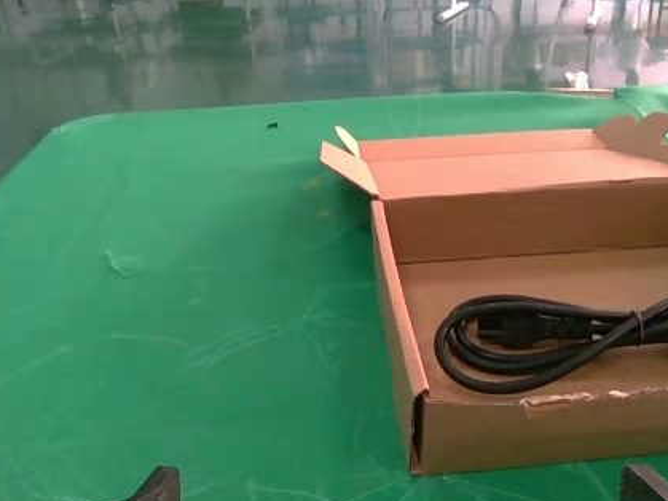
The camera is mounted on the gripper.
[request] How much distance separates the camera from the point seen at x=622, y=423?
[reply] Maybe 28.5 centimeters.
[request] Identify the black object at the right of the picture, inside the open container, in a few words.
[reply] A coiled black power cable
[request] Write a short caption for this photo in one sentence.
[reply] An open cardboard box holding a coiled black cable sits on a green-covered table.
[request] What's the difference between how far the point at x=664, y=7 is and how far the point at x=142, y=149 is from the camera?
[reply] Around 296.4 centimeters, I think.
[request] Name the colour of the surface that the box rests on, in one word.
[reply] Green
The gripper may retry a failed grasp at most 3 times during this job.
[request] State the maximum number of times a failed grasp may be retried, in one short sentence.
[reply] A failed grasp may be retried at most 3 times.
